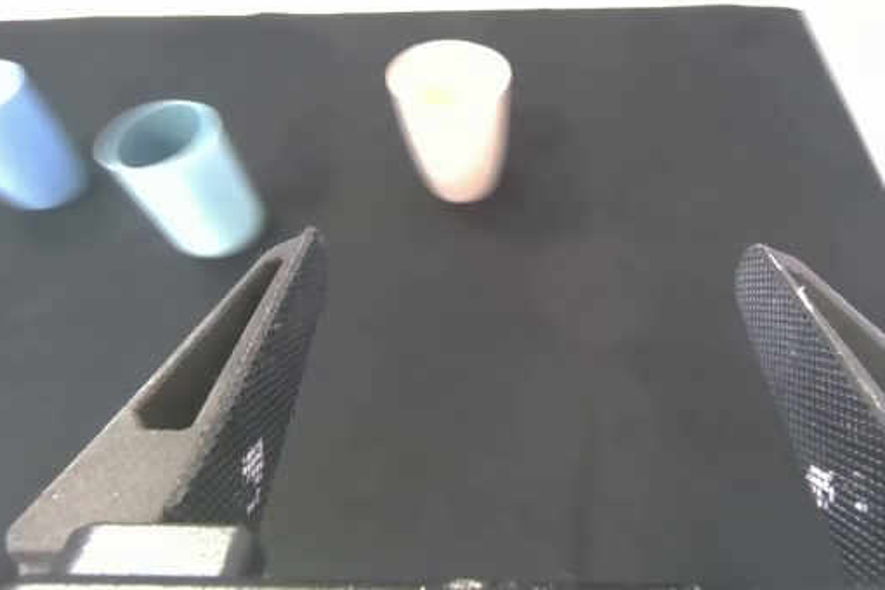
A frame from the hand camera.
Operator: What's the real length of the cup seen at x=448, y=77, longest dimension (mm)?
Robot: ~120 millimetres.
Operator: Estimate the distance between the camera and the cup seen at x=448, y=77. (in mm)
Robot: ~424 millimetres.
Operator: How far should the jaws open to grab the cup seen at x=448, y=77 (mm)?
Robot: ~77 millimetres.
